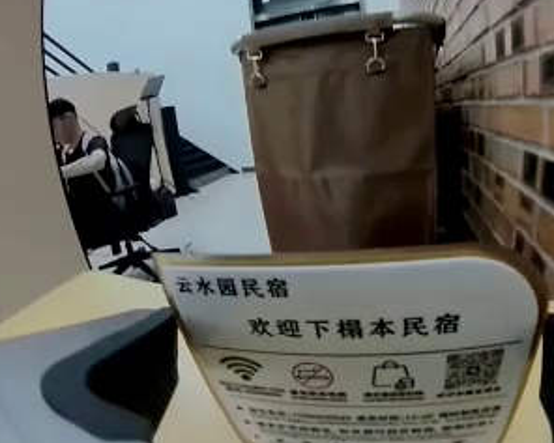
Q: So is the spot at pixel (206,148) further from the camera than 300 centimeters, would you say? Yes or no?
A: yes
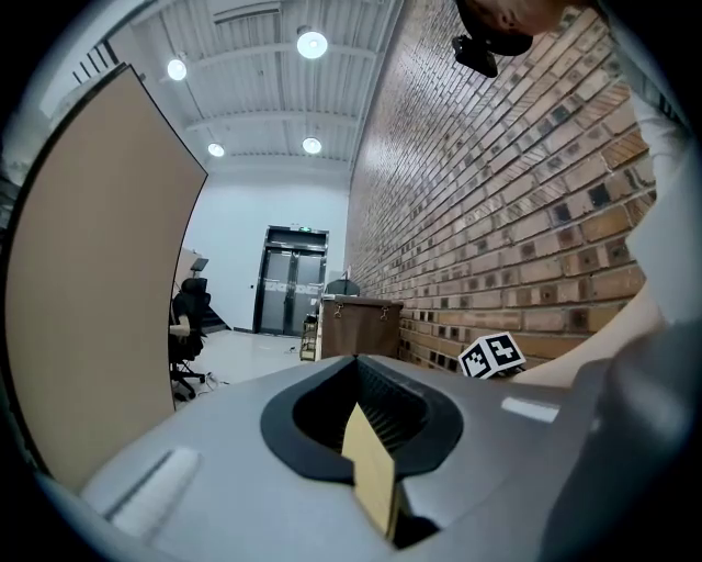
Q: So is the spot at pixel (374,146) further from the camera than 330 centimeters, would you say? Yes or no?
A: no
